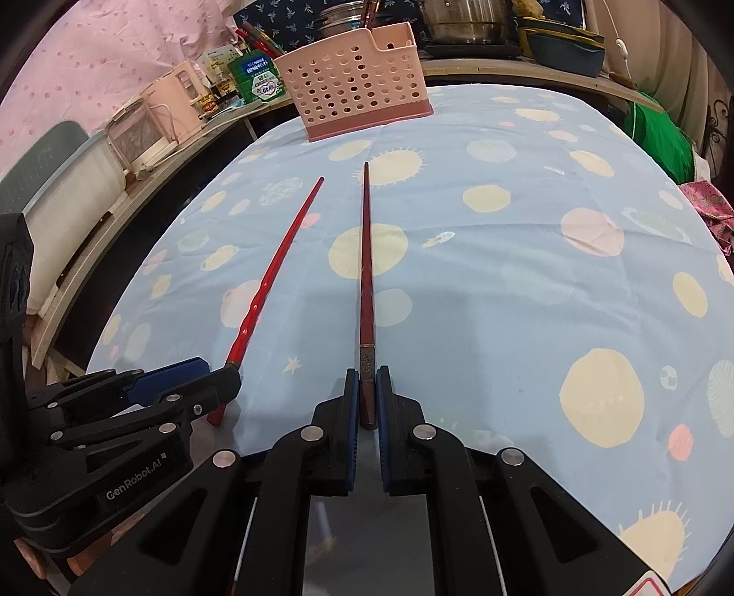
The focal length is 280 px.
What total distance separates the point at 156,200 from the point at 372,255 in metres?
0.682

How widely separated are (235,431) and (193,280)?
16.5cm

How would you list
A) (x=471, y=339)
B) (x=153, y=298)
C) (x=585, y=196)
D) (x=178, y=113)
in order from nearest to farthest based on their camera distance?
(x=471, y=339), (x=585, y=196), (x=153, y=298), (x=178, y=113)

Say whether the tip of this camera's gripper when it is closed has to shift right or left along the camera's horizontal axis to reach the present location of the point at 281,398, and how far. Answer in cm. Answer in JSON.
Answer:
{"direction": "left", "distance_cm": 4.6}

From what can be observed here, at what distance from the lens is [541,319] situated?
0.119 m

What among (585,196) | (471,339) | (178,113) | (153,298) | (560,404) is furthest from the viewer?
(178,113)

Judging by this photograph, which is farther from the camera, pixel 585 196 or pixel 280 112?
pixel 280 112

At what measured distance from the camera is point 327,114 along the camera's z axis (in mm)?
326

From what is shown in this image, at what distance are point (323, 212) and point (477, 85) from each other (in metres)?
0.461

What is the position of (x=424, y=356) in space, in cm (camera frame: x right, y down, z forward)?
(2.5, 2.2, 12.9)

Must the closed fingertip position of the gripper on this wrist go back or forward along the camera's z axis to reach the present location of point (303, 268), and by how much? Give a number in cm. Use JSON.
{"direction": "forward", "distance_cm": 6.0}

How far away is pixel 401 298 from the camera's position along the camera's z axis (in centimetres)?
15.2

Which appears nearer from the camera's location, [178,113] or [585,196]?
[585,196]

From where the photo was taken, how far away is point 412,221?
0.186 m

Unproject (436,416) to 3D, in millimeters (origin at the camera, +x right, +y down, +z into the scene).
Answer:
(28, 45, 111)

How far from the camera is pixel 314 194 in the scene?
24.8cm

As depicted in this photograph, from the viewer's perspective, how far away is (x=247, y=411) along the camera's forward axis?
0.136m

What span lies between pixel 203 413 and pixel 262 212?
21.3 centimetres

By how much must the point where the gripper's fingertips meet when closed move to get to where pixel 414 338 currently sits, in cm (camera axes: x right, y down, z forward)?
(2.1, -2.2, 0.6)

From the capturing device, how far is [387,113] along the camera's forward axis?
31.7 centimetres

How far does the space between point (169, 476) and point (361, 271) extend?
14.7 centimetres

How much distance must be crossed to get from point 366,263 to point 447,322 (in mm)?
64

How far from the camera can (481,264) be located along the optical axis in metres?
0.149

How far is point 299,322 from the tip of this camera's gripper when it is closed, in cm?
6.0

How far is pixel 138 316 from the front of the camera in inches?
9.25

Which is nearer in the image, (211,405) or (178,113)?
(211,405)

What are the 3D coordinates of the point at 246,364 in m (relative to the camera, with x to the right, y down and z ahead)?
(-0.073, 0.033, 0.155)
